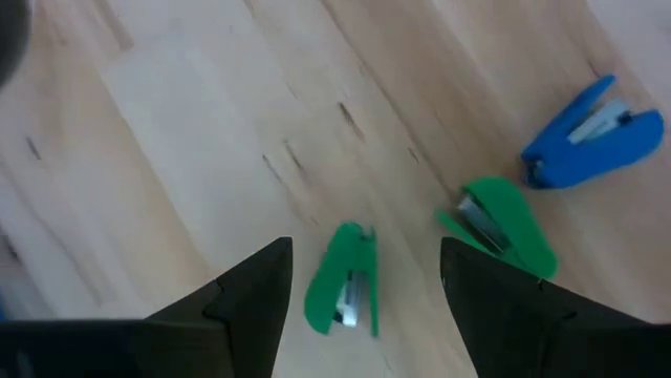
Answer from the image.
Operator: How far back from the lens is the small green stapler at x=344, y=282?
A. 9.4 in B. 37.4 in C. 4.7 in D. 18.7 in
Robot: C. 4.7 in
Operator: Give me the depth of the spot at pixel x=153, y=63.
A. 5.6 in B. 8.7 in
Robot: A. 5.6 in
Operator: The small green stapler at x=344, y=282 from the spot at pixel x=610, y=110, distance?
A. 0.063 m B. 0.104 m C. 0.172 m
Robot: B. 0.104 m
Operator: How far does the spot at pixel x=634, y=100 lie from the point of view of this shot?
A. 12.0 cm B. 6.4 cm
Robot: A. 12.0 cm
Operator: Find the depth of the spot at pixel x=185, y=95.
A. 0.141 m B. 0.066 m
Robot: A. 0.141 m
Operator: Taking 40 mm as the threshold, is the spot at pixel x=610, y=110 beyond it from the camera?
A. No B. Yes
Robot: B. Yes
